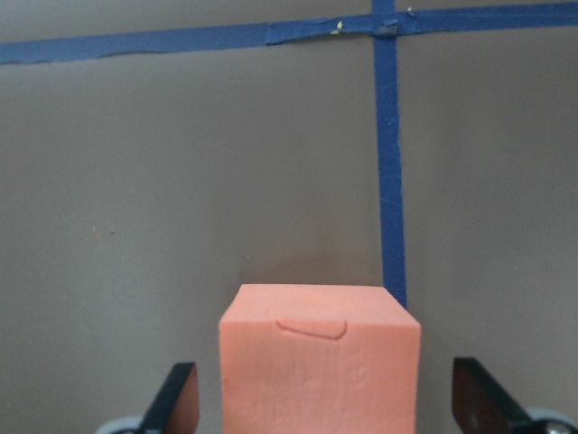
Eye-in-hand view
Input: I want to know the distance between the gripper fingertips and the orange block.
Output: Roughly 4.1 cm
